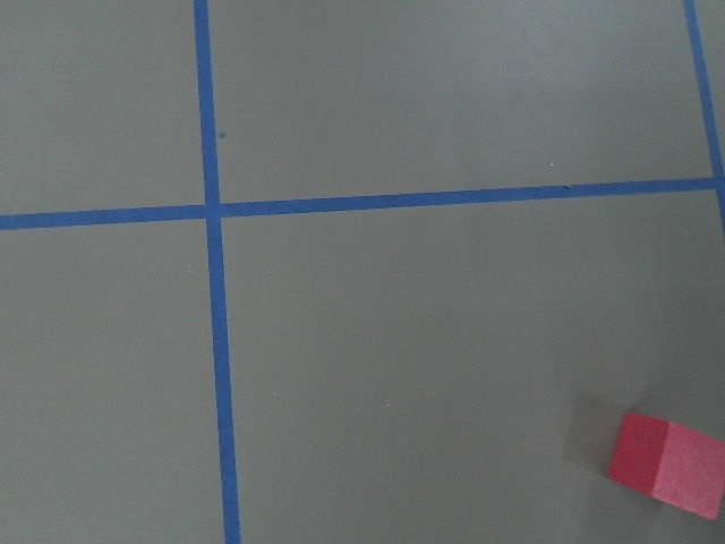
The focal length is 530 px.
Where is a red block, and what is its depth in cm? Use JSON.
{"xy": [668, 461], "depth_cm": 34.3}
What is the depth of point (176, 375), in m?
0.357
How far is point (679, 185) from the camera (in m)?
0.423
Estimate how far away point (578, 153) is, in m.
0.414
